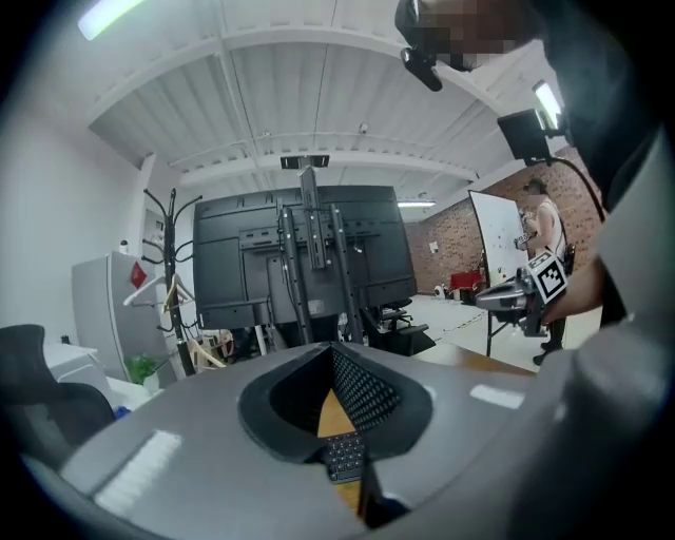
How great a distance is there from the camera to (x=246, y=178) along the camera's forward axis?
2050mm

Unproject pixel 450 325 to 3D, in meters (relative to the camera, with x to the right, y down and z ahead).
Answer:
(1.911, 0.928, 2.178)

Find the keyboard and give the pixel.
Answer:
(344, 457)

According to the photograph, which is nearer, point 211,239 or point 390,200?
point 211,239

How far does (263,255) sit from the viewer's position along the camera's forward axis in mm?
700

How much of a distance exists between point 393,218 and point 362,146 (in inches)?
67.54

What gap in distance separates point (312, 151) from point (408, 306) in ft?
12.576

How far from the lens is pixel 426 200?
300.8 centimetres

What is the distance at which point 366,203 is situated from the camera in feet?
2.729

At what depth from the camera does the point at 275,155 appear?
5.675 feet

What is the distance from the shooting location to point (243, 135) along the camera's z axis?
1.318 meters

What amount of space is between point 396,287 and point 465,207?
378.7 cm

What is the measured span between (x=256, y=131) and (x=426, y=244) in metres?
4.668

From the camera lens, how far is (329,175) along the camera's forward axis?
242.7 cm

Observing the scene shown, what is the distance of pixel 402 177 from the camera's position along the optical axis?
2659mm

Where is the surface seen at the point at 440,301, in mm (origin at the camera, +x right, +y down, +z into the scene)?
(2698, 824, 3555)

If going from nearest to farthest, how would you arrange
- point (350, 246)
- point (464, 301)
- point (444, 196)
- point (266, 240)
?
point (266, 240), point (350, 246), point (464, 301), point (444, 196)

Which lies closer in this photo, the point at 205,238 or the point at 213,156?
the point at 205,238
